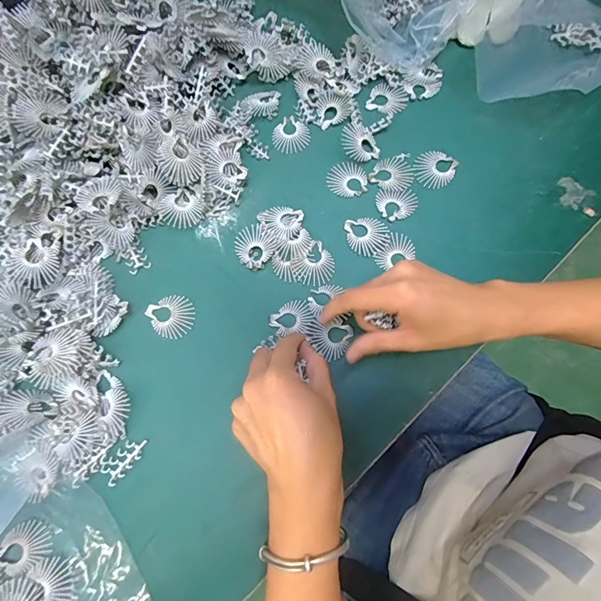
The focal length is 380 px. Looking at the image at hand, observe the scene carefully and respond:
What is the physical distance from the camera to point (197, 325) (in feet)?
1.174

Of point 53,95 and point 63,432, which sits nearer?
point 63,432

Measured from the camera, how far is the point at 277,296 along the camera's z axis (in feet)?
1.186

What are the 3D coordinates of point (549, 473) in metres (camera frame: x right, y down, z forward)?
(0.220, 0.152, 0.335)

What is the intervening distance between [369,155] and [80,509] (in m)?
0.415

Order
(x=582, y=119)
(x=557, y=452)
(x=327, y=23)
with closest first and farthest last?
1. (x=557, y=452)
2. (x=582, y=119)
3. (x=327, y=23)

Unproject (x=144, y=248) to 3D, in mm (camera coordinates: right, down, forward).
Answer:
(-154, -52, 376)

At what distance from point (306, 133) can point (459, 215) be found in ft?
0.593

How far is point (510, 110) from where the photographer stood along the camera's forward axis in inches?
15.62

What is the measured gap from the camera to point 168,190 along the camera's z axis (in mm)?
380

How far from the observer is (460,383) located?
43.9 centimetres

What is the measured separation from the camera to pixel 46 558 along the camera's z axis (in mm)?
302

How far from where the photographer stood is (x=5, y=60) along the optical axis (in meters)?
0.360

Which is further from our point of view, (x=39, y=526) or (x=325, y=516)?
(x=39, y=526)

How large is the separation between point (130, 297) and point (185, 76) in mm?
230

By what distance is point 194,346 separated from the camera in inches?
13.95

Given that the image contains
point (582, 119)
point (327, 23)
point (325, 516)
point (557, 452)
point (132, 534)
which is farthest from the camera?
point (327, 23)

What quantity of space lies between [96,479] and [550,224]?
0.474 meters

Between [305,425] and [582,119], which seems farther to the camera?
[582,119]

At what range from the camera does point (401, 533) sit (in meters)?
0.382

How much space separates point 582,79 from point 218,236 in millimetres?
446

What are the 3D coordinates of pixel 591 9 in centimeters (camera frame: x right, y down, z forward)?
(32.3, -32.3, 42.1)

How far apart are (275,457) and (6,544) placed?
0.247m
